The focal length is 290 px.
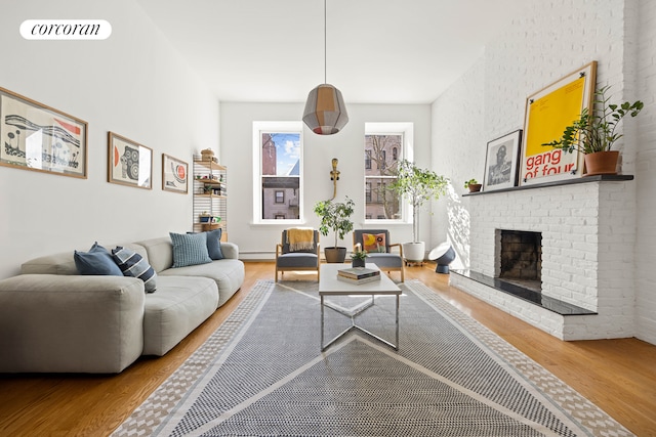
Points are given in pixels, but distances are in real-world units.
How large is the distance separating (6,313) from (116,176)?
1.60 metres

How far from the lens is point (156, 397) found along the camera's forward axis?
1.65 meters

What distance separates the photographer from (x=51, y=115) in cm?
227

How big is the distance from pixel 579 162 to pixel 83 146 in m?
4.35

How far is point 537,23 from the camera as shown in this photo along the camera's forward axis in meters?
3.10

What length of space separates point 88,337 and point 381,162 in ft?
19.3

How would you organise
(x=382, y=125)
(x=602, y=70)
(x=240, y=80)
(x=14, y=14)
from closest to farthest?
(x=14, y=14) → (x=602, y=70) → (x=240, y=80) → (x=382, y=125)

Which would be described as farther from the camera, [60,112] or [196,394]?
[60,112]

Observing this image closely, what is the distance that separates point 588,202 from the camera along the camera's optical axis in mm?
2455

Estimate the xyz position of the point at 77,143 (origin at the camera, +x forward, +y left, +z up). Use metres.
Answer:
(2.52, 2.15, 0.64)

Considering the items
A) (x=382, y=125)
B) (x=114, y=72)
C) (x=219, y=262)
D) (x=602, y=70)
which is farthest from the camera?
(x=382, y=125)

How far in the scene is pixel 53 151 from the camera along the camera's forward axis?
228 cm

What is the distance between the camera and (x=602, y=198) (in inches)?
93.4

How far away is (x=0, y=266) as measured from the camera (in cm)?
192

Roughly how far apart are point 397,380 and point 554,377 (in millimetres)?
997

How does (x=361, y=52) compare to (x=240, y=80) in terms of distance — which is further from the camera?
(x=240, y=80)

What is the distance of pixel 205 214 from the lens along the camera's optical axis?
5164 mm

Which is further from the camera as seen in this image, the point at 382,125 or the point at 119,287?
the point at 382,125

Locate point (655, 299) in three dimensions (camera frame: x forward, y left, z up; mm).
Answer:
(2240, -2499, -618)

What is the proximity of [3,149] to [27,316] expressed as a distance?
110 cm

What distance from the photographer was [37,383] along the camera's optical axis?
1781mm

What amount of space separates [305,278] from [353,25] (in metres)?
3.57

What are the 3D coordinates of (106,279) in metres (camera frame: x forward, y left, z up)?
(1.90, 1.44, -0.40)
